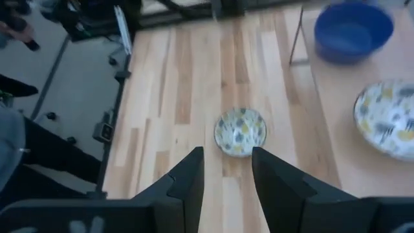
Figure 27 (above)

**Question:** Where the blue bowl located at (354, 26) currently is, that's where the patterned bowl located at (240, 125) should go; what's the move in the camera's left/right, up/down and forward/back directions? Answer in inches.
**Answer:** right: 7.8 in, up: 7.7 in and back: 4.9 in

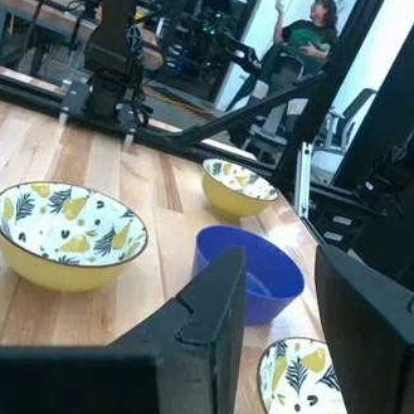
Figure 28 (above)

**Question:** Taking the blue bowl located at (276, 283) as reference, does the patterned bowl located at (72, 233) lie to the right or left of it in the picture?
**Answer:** left

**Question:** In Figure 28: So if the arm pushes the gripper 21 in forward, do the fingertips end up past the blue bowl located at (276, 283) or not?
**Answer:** yes

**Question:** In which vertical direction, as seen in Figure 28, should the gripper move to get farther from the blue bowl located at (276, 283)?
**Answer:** up

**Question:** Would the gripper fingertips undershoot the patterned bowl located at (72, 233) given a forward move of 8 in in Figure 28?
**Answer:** yes

